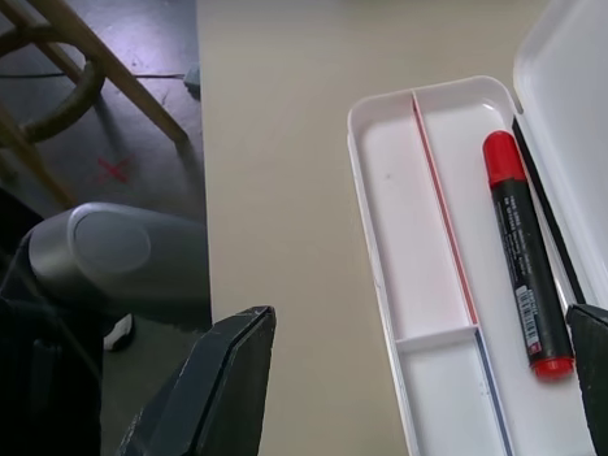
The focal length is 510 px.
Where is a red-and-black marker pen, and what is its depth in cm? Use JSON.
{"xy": [543, 329], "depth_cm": 21.1}
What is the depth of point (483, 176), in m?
0.256
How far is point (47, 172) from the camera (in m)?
1.096
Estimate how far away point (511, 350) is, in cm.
22.1
